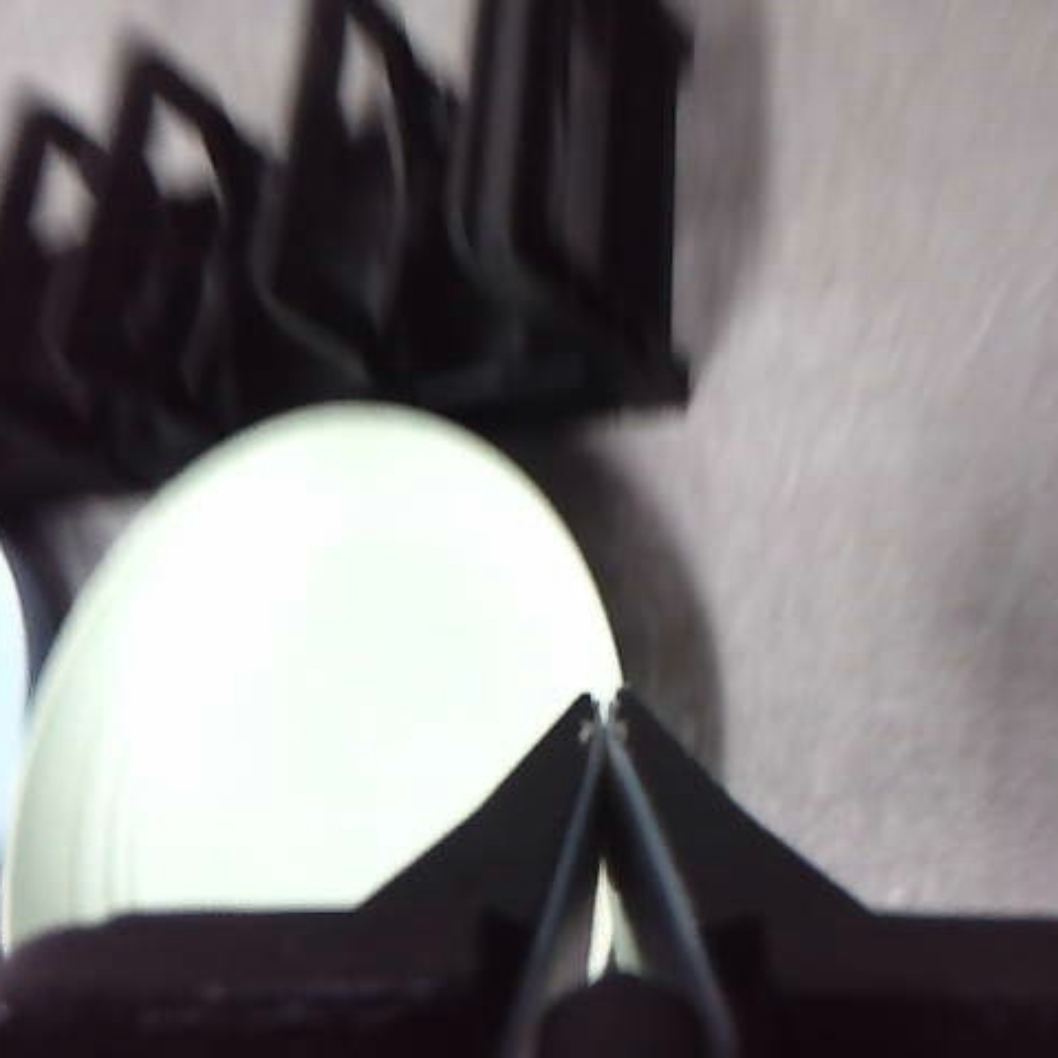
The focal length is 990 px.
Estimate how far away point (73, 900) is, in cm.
26.9
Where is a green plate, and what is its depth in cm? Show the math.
Pixel: (303, 662)
Endpoints: (1, 915), (526, 478)
Size in the image = sqrt((526 - 1)**2 + (915 - 478)**2) = 683 px
Real size ~ 18.0 cm
Distance from the camera = focal length * real size / size in the image = 990 * 18.0 / 683 = 26.1 cm
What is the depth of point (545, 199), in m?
0.20
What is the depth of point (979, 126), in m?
0.24
